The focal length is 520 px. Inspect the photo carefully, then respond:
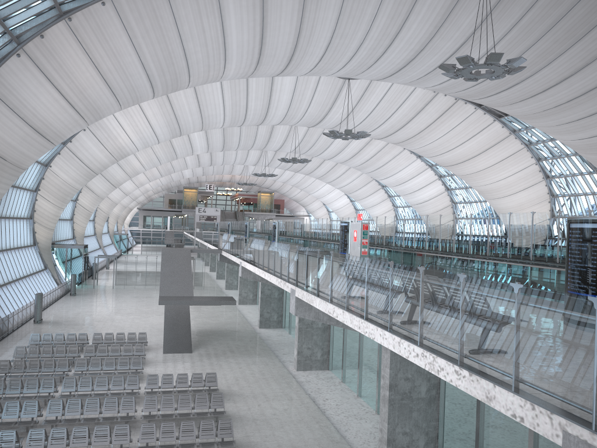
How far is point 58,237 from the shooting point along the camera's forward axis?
52715mm

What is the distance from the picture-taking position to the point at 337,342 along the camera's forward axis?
76.6 feet

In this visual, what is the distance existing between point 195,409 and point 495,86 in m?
28.4

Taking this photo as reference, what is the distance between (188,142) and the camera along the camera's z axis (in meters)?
62.2

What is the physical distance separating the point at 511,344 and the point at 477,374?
0.70m

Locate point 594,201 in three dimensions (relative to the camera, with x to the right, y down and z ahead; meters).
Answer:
(27.31, -2.07, 47.73)

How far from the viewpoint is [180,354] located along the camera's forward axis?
25.6 metres

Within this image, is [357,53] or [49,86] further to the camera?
[357,53]

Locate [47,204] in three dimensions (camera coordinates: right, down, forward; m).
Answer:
(-20.98, -1.63, 43.21)

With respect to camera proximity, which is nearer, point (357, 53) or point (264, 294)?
point (357, 53)

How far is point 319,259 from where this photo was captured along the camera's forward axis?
1146cm

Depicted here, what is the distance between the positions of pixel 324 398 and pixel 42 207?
3290 cm

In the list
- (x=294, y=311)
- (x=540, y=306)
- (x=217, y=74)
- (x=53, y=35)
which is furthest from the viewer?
(x=217, y=74)

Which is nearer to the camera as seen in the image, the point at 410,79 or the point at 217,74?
the point at 217,74

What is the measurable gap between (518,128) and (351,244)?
34981 millimetres

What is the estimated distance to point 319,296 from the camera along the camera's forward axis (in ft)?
37.4

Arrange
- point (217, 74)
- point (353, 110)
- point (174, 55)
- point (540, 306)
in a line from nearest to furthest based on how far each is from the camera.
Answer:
1. point (540, 306)
2. point (174, 55)
3. point (217, 74)
4. point (353, 110)

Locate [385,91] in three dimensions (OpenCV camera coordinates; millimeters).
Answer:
(7600, -11643, 45387)

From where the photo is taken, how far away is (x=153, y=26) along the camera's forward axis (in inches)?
961

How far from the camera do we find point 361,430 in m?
17.1

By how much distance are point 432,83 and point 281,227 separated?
16.9m

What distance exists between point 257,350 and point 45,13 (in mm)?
18383

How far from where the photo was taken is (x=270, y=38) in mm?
27722
